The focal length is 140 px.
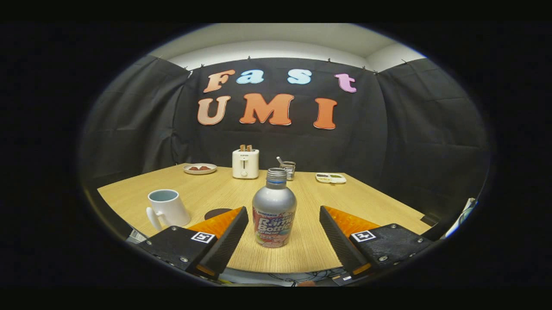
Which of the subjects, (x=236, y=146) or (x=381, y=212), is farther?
(x=236, y=146)

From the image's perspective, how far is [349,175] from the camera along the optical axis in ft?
2.842

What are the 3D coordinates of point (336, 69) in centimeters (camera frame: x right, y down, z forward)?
(44.1, -79.8, 80.2)

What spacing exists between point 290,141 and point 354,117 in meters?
0.491

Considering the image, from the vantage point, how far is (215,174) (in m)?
0.713

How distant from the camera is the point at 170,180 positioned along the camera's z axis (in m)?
0.493

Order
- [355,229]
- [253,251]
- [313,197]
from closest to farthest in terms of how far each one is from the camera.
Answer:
1. [355,229]
2. [253,251]
3. [313,197]

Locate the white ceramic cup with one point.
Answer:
(167, 209)

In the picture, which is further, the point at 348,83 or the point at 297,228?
the point at 348,83

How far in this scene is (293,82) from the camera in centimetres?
85.3

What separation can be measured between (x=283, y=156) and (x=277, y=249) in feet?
2.433

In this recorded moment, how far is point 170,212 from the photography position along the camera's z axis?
6.99 inches

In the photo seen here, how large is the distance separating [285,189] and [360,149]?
0.849 m

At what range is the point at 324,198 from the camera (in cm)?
45.1

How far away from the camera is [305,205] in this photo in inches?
15.94

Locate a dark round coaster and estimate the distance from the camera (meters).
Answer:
(215, 212), 0.314 meters

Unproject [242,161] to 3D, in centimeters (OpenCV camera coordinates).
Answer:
(-18.1, 2.4, 64.5)

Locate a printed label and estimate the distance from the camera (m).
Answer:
[274, 228], 0.186 m

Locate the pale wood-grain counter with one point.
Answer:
[344,203]

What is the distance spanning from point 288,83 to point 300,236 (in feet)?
3.307

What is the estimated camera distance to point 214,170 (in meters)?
0.743
